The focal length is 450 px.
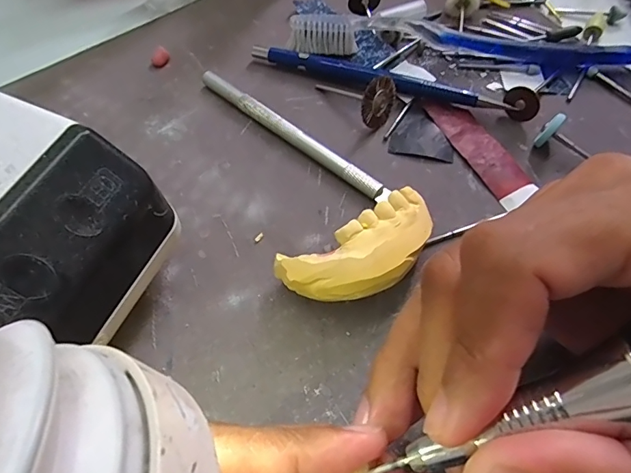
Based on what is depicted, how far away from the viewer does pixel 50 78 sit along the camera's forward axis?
0.811ft

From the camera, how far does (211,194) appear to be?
210 millimetres

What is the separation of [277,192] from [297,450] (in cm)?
12.6

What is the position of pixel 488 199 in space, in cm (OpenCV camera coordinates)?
(7.9, -1.7, 20.5)

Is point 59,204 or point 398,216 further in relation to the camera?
point 398,216

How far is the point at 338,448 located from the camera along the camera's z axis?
0.108m

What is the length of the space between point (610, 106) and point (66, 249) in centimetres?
25.7

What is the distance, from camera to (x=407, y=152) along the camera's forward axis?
218mm

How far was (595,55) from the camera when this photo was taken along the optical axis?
23.4cm

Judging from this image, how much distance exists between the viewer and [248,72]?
249 mm

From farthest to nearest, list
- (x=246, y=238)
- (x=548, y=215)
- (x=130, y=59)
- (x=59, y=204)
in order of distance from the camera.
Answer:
1. (x=130, y=59)
2. (x=246, y=238)
3. (x=59, y=204)
4. (x=548, y=215)

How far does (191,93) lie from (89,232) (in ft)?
0.416

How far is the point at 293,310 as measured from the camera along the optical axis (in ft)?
0.596

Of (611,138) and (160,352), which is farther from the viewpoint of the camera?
(611,138)

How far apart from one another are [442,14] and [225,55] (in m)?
0.130

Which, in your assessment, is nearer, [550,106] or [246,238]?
[246,238]

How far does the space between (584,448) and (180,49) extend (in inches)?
10.23

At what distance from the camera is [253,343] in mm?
175

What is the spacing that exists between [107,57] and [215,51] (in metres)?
0.062

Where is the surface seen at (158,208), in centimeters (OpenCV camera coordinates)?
(-5.6, -1.0, 15.9)

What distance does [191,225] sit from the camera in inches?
7.93

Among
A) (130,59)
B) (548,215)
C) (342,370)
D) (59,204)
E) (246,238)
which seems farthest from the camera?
(130,59)

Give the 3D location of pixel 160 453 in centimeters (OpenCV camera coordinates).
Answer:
(-2.1, 3.0, 6.2)
